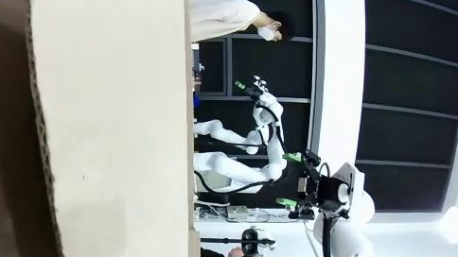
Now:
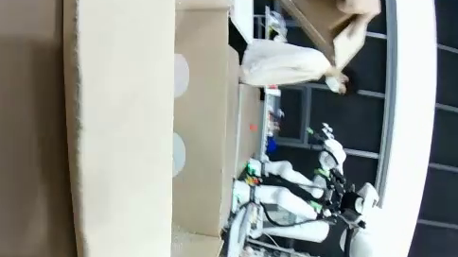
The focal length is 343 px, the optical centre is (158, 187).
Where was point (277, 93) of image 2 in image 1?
[196, 46]
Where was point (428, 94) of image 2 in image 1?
[358, 36]
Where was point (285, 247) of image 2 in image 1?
[221, 202]
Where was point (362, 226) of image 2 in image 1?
[344, 216]
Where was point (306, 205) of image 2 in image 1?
[247, 169]
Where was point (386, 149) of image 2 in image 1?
[318, 94]
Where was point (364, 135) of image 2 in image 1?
[293, 81]
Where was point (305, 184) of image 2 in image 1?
[239, 143]
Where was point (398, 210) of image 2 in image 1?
[335, 153]
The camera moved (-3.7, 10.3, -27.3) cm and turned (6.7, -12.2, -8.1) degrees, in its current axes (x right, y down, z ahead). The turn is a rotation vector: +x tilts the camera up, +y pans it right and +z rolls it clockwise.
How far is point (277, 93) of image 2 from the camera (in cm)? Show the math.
In image 1: (196, 46)
Lens distortion: too large to triangulate
Estimated depth ≈ 446.8 cm
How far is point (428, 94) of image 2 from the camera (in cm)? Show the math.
In image 1: (358, 36)
Lens distortion: too large to triangulate
Estimated depth ≈ 343.4 cm
